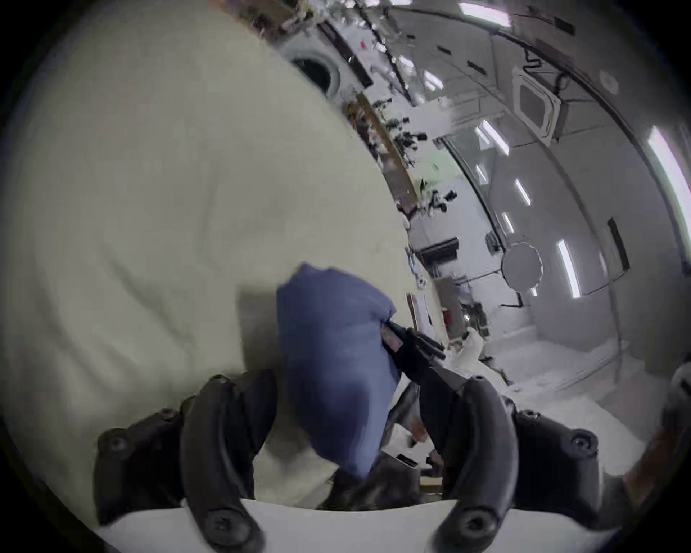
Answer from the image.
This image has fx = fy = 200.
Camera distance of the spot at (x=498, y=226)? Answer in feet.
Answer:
15.4
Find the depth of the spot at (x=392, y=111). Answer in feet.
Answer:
17.0
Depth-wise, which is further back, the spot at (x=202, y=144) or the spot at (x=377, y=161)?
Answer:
spot at (x=377, y=161)
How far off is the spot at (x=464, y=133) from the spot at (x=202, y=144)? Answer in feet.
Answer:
27.6
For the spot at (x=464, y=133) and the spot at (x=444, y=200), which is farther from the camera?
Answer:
spot at (x=464, y=133)
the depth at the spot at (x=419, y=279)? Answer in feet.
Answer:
2.8
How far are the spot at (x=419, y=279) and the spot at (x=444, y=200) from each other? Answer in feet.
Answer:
12.3
